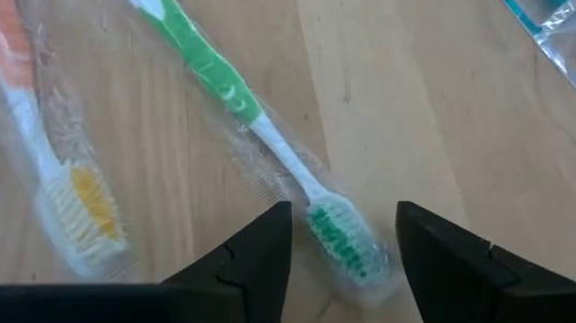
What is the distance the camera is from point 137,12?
5.26 inches

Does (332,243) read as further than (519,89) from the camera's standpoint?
No

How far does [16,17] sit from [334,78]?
0.381ft

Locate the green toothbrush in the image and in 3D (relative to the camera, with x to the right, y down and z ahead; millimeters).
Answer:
[247,122], at (-14, -13, 120)

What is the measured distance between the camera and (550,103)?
139 mm

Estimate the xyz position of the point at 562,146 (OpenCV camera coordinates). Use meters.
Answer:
(0.112, -0.006, 0.132)

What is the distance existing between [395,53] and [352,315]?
101mm

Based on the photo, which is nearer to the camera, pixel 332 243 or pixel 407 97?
pixel 332 243

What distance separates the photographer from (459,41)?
5.74 inches

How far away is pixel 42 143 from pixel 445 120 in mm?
140

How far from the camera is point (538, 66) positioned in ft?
0.48

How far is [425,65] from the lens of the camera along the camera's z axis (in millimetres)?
139

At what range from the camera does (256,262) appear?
67 millimetres

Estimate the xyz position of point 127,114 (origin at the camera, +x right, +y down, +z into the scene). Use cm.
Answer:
(-5.4, -1.6, 11.8)

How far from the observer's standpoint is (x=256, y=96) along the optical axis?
126 mm

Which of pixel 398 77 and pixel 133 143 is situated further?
pixel 398 77

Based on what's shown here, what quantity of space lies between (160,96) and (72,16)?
0.05 m

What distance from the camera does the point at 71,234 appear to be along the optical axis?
10.0 cm
